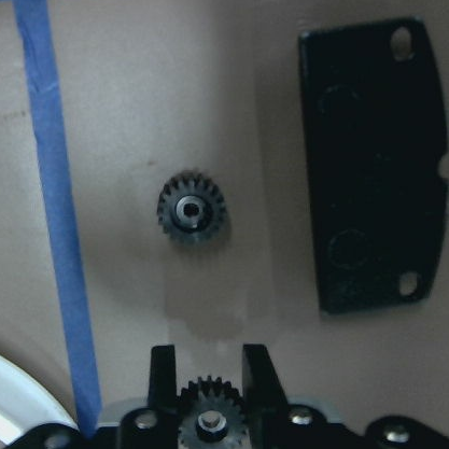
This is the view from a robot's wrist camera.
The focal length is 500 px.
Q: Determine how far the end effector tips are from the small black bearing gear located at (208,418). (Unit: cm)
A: 1.3 cm
